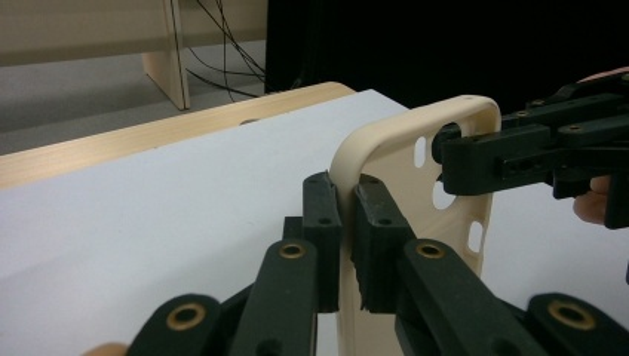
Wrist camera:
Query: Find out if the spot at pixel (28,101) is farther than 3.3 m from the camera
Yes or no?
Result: no
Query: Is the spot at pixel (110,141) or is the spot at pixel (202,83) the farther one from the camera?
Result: the spot at pixel (202,83)
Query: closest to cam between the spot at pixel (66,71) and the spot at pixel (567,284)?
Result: the spot at pixel (567,284)
